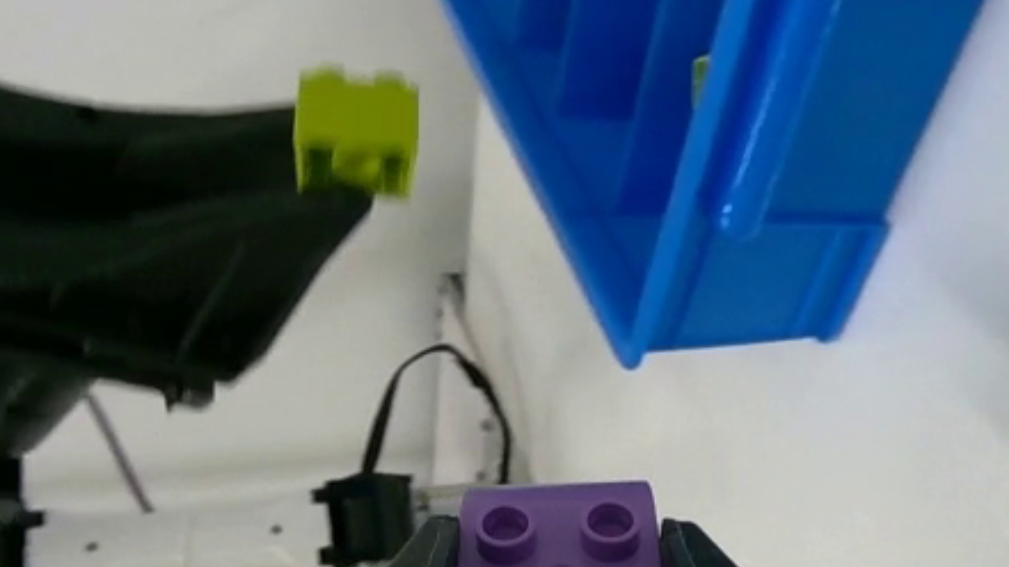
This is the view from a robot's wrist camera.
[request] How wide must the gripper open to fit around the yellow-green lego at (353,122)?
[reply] 31 mm
